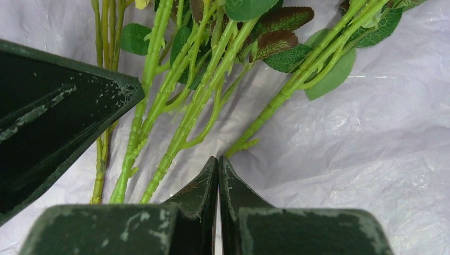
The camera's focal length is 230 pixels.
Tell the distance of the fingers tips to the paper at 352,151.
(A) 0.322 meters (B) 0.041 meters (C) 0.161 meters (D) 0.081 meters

D

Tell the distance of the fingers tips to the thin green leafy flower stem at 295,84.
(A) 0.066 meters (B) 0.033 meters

A

